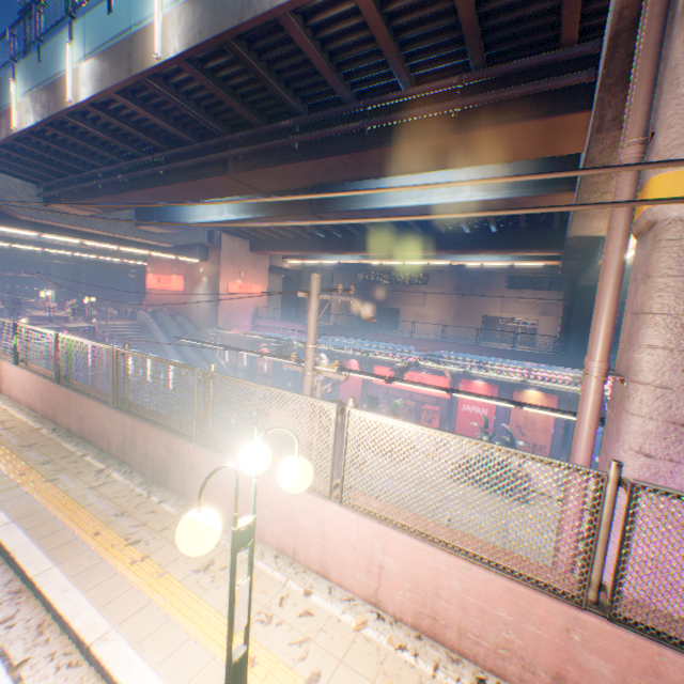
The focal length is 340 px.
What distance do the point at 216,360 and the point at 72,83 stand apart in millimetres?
23894

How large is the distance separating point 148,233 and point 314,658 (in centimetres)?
2992

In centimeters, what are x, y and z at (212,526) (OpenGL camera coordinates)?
(-85, -121, -225)

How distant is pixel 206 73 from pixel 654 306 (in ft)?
38.6

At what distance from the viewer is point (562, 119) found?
7.55 meters

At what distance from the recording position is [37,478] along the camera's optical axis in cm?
593

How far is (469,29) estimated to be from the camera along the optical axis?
23.0 feet

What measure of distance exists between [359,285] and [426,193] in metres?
38.5

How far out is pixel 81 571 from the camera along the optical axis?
410 cm

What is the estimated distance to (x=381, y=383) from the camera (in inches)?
1136

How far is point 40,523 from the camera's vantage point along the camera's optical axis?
4.85 m

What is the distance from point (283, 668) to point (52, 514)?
4185 millimetres

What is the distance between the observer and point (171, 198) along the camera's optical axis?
16703 millimetres

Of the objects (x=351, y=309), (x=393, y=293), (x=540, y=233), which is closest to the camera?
(x=540, y=233)

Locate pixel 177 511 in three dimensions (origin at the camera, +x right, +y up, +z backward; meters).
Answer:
(-2.56, -2.65, -5.34)

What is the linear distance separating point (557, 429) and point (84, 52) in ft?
97.0

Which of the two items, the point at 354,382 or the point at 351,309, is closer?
the point at 354,382

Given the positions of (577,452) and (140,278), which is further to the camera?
(140,278)

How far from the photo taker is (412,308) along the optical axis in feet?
160

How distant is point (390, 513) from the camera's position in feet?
12.1

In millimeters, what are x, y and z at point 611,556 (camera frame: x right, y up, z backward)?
(3264, -2592, -4137)

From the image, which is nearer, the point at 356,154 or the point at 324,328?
the point at 356,154

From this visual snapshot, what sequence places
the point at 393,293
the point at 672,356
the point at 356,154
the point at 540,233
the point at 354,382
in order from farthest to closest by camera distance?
1. the point at 393,293
2. the point at 354,382
3. the point at 540,233
4. the point at 356,154
5. the point at 672,356
